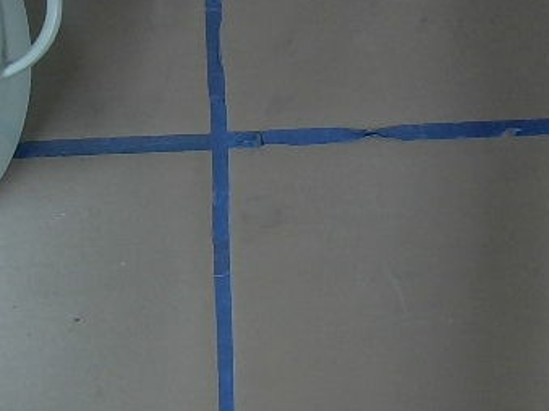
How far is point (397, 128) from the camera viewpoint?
0.47 meters

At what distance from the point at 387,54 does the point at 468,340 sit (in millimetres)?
191

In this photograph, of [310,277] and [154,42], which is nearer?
[154,42]

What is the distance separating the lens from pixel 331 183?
0.47 metres

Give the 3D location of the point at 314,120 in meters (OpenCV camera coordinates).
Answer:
(0.024, -0.051, 0.459)

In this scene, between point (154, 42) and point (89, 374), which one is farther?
point (89, 374)

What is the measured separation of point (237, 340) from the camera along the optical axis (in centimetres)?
47.9

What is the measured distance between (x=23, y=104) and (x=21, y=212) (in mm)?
90

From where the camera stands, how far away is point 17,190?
44.3 cm

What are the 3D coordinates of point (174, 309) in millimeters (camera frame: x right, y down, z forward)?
(-63, 66, 470)

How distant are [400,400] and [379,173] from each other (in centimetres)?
15.1

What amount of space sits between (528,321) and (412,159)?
13.4cm

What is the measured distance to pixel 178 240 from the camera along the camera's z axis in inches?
18.17

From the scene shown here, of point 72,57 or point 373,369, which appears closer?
point 72,57

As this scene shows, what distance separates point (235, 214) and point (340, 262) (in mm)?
74

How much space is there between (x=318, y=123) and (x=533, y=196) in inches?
5.64

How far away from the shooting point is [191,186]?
45.7cm

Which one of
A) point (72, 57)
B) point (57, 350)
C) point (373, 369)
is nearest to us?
point (72, 57)

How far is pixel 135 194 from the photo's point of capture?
1.486 ft

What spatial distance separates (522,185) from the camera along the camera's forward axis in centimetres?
48.4

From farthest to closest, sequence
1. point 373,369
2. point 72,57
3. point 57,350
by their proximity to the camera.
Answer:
point 373,369 → point 57,350 → point 72,57

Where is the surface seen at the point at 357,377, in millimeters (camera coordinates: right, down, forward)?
(53, 112, 494)

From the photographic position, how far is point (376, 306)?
48.7 centimetres
